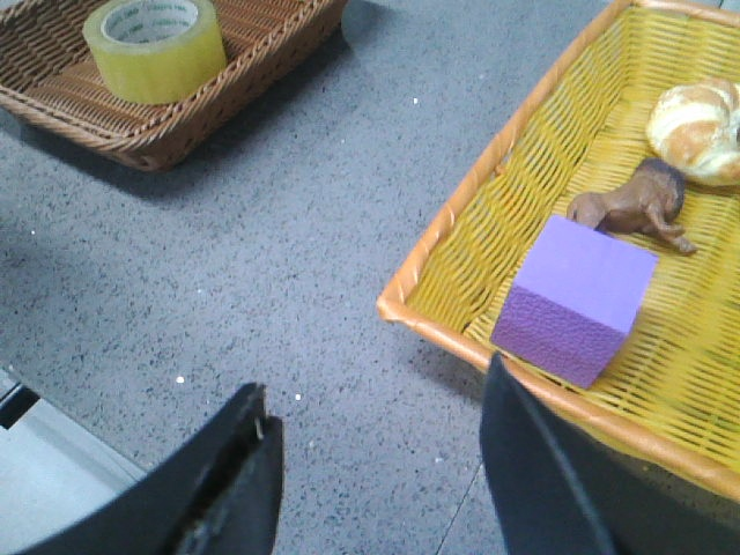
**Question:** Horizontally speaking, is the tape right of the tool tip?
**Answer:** No.

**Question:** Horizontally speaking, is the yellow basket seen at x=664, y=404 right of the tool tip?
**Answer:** Yes.

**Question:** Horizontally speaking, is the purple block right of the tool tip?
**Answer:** Yes.

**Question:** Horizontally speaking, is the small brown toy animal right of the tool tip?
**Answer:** Yes.

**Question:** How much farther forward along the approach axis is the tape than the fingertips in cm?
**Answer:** 39.6

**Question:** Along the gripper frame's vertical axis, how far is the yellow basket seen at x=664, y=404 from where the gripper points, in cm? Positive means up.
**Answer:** -11.3

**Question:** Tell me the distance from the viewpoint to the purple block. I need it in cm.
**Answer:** 28.9

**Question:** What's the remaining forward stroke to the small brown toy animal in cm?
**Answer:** 27.2

